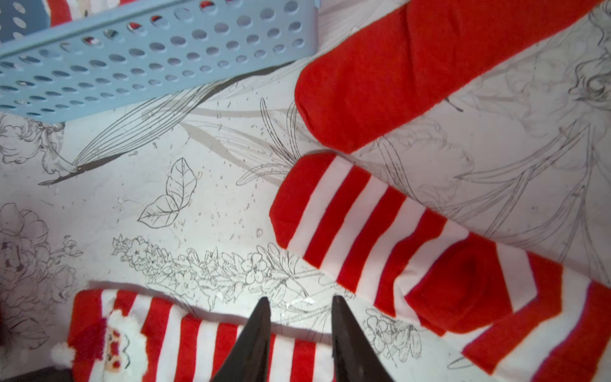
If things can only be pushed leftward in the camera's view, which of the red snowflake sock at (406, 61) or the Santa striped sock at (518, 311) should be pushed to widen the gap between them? the red snowflake sock
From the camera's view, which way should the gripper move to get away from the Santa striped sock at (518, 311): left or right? left
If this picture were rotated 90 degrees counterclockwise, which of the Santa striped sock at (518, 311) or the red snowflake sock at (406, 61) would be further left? the red snowflake sock
